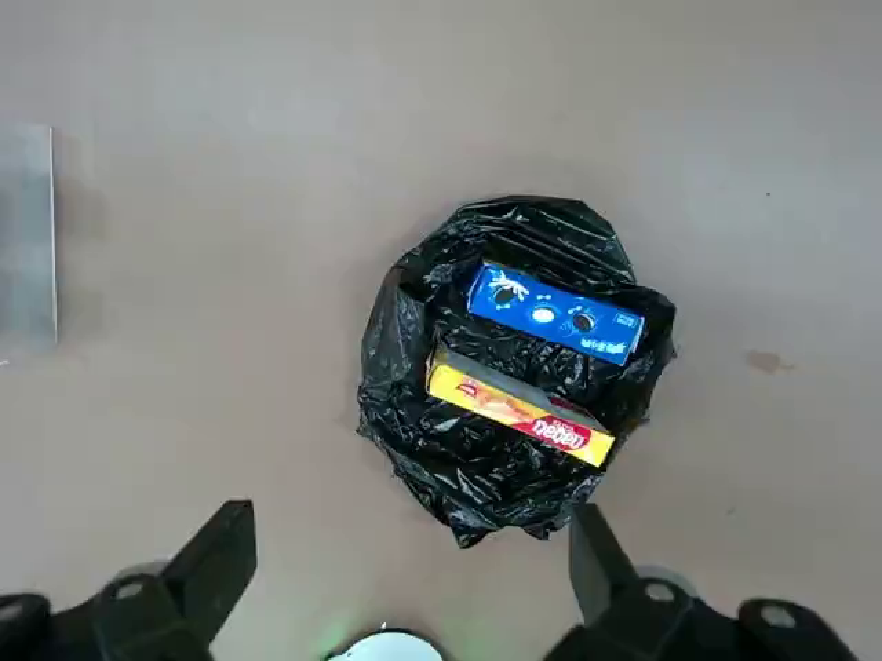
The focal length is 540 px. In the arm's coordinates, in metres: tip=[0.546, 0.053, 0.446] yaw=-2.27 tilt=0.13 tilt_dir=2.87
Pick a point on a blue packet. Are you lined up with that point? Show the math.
Blue packet: at (506, 296)
Going straight down, the gripper lands at: (420, 295)
Offset right in the picture ≈ 0.084 m
Offset up in the picture ≈ -0.001 m
Picture right, in the arm's axes = (cos(yaw), sin(yaw)) = (cos(-2.27), sin(-2.27)) = (-0.644, -0.765)
Picture up, in the arm's axes = (-sin(yaw), cos(yaw)) = (0.765, -0.644)
Move = offset right × picture right + offset up × picture up = 0.084 × (-0.644, -0.765) + (-0.001) × (0.765, -0.644) = (-0.055, -0.064) m
Goal = tip + move = (0.546, 0.053) + (-0.055, -0.064) = (0.491, -0.011) m
Length of the move = √((-0.055)² + (-0.064)²) = 0.084 m
Lined up (within 0.02 m)? 0.084 ≥ 0.02, so no
